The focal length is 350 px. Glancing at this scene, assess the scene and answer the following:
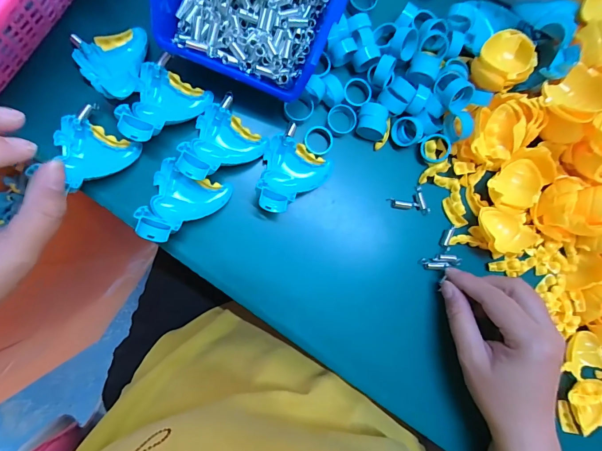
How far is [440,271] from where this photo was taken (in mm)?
313

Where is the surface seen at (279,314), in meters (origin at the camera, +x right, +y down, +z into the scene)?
(-0.019, 0.079, 0.308)

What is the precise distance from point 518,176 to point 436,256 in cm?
10.3

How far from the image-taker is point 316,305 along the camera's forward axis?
31.6 centimetres

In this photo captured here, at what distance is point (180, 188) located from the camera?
28.8 centimetres

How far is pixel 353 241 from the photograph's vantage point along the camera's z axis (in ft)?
1.036

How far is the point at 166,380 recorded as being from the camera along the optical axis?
326mm

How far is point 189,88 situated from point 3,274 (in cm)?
18.5

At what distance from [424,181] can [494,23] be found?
16.7 centimetres

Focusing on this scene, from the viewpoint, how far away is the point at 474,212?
1.042 ft

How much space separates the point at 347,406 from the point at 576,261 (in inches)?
9.91

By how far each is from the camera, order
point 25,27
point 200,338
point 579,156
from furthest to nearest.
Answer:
point 200,338
point 579,156
point 25,27

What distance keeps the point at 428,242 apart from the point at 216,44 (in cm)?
24.4

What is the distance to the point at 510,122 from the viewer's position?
0.298 metres

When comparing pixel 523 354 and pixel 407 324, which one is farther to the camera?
pixel 407 324

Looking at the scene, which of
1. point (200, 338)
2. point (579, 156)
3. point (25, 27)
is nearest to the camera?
point (25, 27)

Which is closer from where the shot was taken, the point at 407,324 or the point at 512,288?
the point at 512,288

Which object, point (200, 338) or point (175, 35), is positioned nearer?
point (175, 35)

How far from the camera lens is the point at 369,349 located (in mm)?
321

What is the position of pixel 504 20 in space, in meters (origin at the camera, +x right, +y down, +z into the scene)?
(0.190, -0.191, 0.322)

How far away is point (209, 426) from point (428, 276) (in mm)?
215

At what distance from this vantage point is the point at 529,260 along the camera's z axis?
0.325m

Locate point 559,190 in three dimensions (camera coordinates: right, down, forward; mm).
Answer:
(222, -30, 296)
